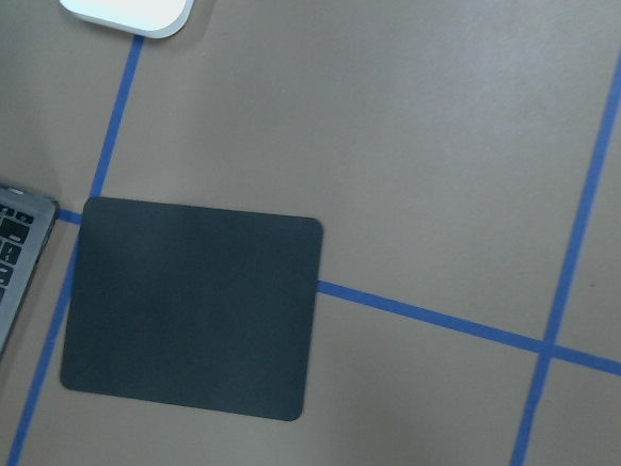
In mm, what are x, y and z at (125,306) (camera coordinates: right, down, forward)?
(-158, 63, 417)

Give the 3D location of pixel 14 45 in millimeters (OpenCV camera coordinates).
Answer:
(-270, -171, 446)

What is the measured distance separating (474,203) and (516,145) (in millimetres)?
61

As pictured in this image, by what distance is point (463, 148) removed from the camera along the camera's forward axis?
0.42 m

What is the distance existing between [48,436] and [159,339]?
123 mm

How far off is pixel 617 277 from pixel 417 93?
223 millimetres

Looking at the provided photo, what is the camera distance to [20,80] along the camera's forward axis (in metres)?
0.44

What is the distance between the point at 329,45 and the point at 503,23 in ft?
0.49

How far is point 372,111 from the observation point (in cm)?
42.5

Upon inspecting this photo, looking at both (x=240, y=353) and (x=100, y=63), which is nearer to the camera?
(x=240, y=353)

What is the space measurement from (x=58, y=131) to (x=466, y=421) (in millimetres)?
428

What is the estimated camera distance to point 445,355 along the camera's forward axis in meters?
0.40

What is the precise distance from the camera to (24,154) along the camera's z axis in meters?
0.44

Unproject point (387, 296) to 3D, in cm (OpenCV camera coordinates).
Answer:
(6.4, 5.3, 40.8)

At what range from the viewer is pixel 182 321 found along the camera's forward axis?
1.358 feet

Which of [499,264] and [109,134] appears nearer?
[499,264]

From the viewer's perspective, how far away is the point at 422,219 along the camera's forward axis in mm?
413

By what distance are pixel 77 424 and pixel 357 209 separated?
29.7 cm

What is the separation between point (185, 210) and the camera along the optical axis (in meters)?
0.42

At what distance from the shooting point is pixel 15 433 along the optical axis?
16.17 inches
